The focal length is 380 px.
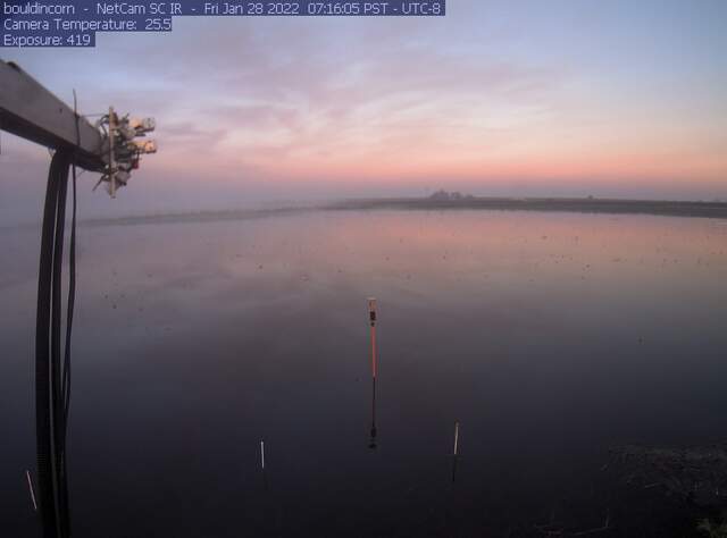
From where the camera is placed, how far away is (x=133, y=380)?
556 inches

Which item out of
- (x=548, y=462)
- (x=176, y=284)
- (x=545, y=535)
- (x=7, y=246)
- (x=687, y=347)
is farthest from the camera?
(x=7, y=246)

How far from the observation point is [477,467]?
10234 mm

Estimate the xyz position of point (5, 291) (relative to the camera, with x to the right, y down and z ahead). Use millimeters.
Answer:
(-23292, 1440, 24953)

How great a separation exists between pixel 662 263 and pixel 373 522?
40.7 meters

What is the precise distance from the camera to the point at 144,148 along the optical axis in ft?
15.5

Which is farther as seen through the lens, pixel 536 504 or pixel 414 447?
pixel 414 447

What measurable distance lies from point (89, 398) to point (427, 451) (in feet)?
36.9

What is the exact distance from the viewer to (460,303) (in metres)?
24.4

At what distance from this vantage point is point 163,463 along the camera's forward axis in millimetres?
10117

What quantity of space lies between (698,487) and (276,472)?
10.2 meters

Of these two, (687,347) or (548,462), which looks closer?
(548,462)

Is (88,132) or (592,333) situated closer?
(88,132)

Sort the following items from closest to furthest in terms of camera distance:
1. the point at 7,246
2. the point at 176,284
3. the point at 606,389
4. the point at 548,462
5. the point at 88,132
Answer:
1. the point at 88,132
2. the point at 548,462
3. the point at 606,389
4. the point at 176,284
5. the point at 7,246

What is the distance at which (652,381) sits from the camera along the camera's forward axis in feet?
47.6

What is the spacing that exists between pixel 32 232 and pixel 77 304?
154 feet

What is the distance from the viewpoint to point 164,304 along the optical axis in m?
23.0

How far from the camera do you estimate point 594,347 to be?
17719mm

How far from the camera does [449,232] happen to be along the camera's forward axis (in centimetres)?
6462

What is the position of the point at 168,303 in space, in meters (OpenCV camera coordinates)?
(-11.80, 2.10, 23.25)

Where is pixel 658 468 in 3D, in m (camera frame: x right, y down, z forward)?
(7.58, 5.12, 9.87)

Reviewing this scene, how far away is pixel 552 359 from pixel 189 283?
2426 cm

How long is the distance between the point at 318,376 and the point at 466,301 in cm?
1322
